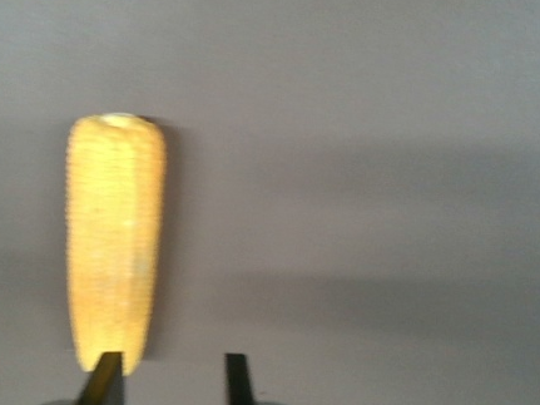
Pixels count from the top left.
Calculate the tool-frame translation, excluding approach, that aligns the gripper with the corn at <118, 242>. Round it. Left 4 centimeters, up 3 centimeters
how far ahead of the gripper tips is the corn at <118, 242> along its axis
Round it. About 10 centimeters
